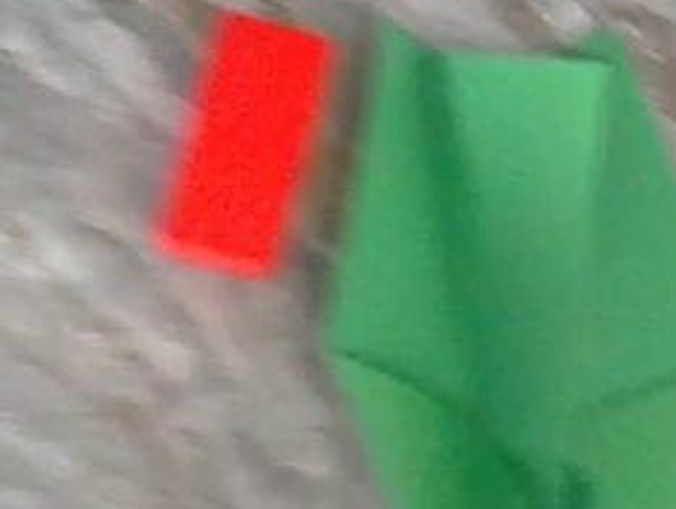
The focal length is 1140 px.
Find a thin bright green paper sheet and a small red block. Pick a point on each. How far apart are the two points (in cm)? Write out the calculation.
Thin bright green paper sheet: pixel (535, 351), depth ≈ 27.5 cm
Small red block: pixel (261, 91), depth ≈ 27.8 cm
Offset in the image plane ≈ 9.2 cm
Depth offset = 27.8 − 27.5 = 0.3 cm
Distance = √(offset in the image plane² + depth offset²) = √(9.2² + 0.3²) = 9.2 cm
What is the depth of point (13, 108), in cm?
29.9
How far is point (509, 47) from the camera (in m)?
0.322
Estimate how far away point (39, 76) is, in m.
0.301
